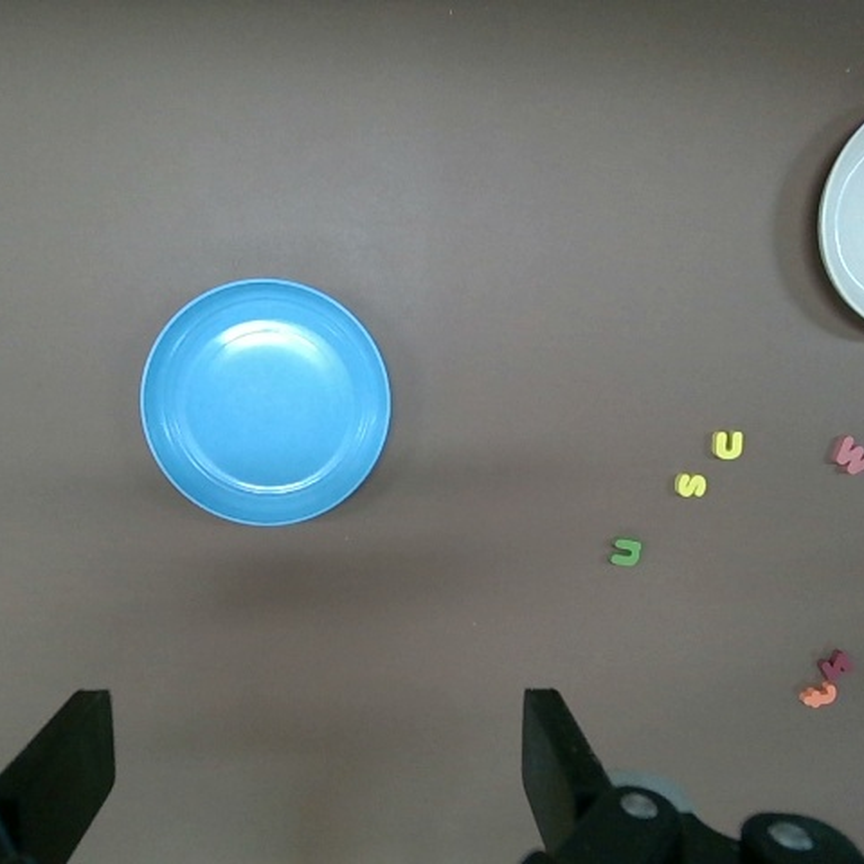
How do I reposition the tool tip sideways and up or down so it's aimed at the blue plate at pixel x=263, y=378 (cm)? Answer in a sentence.
Before approaching the blue plate, the arm must first move 7.2 centimeters left and 7.6 centimeters up.
From the fingertips, how far forward (along the gripper axis) is the blue plate (cm)? Answer in a sentence.
The approach depth from the fingertips to the blue plate is about 41.5 centimeters.
